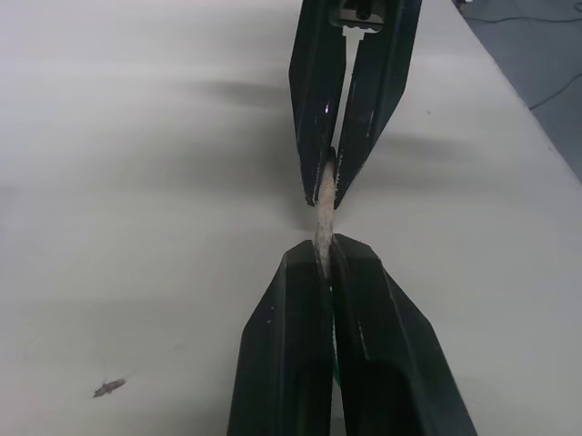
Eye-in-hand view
Query: Which of these two is further from the camera: pixel (360, 20), pixel (353, 307)?
Result: pixel (360, 20)
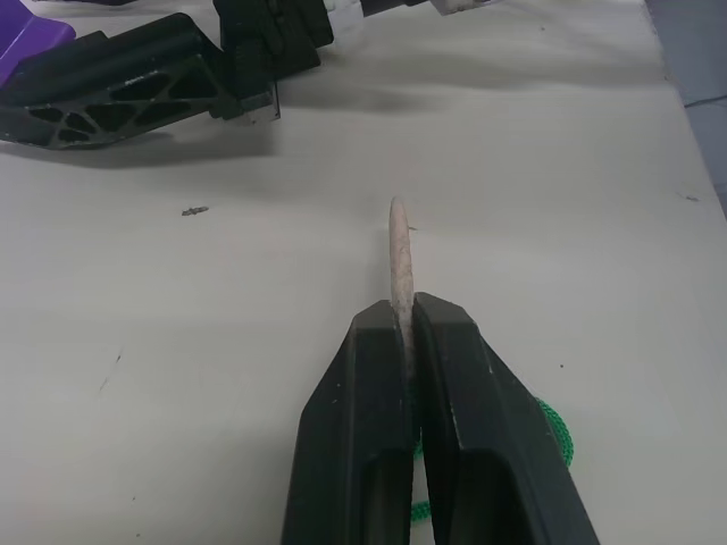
Query: Which of these two is further from the camera: pixel (120, 112), pixel (464, 365)?
Result: pixel (120, 112)
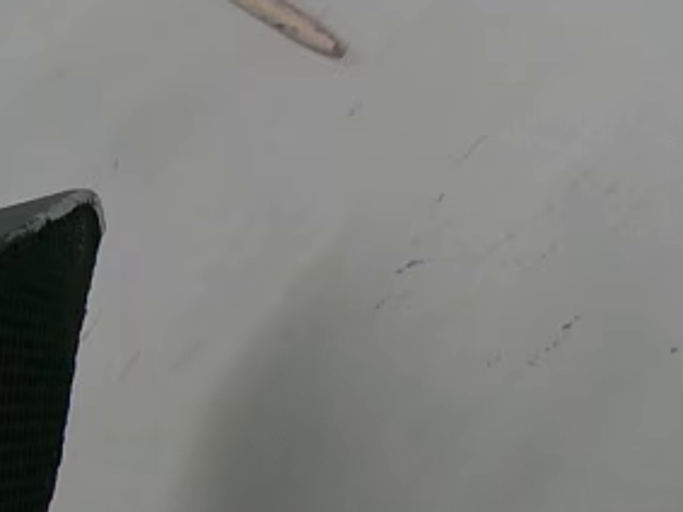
Query: Which of these two is further from the camera: pixel (25, 305), pixel (578, 508)?
Result: pixel (578, 508)
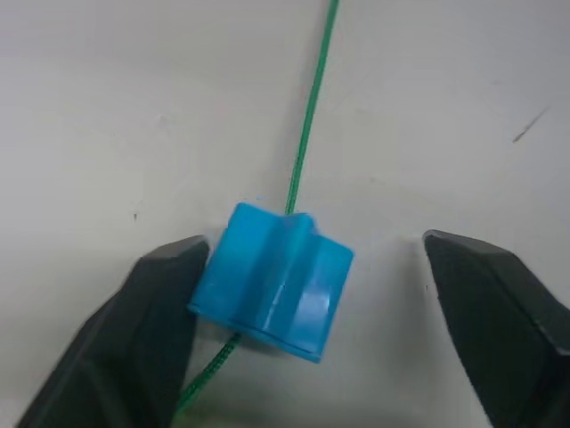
Query: Which of these two is further from the camera: pixel (88, 333), pixel (385, 310)?
Result: pixel (385, 310)
